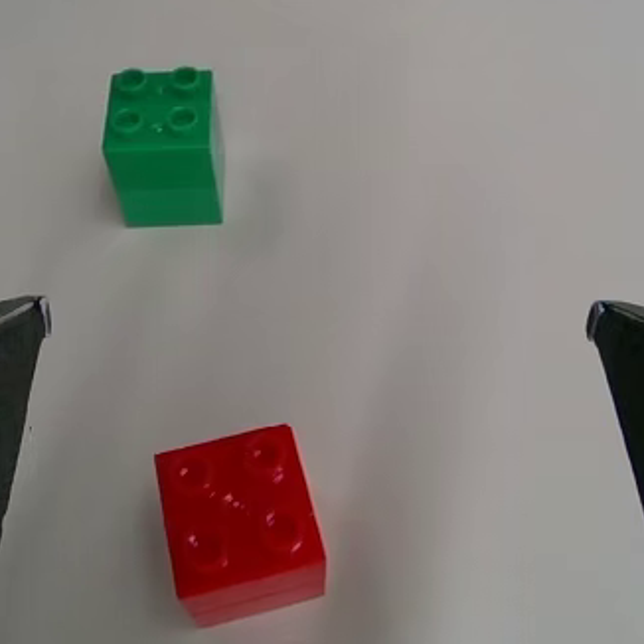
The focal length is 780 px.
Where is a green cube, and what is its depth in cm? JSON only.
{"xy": [162, 141], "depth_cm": 21.4}
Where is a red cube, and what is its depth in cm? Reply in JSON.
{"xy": [238, 522], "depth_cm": 15.9}
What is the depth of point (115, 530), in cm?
18.9
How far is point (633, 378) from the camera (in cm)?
9.2
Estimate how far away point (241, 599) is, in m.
0.16
